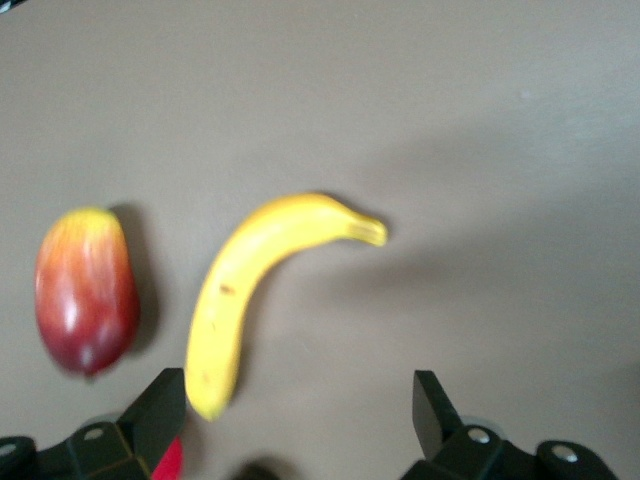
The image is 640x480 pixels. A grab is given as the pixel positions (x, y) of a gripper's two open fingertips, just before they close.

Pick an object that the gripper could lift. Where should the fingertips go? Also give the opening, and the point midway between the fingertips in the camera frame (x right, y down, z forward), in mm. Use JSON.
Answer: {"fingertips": [[213, 247], [272, 303]], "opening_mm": 59, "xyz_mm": [-58, 23, 281]}

